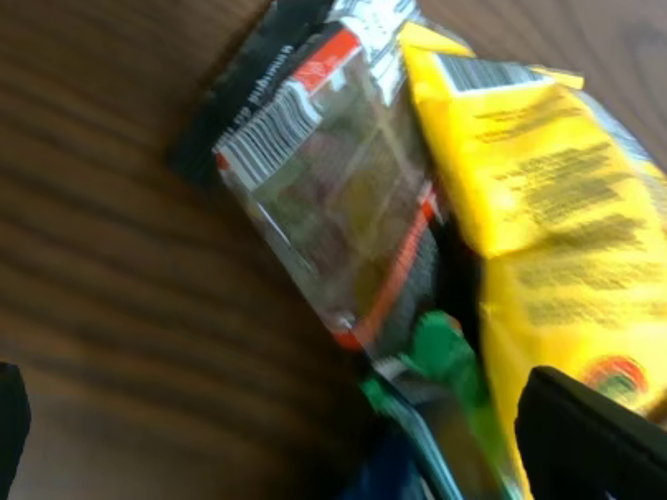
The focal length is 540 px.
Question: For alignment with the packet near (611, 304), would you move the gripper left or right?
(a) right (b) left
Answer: a

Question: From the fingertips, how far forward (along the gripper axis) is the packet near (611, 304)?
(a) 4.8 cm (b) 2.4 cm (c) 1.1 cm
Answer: a

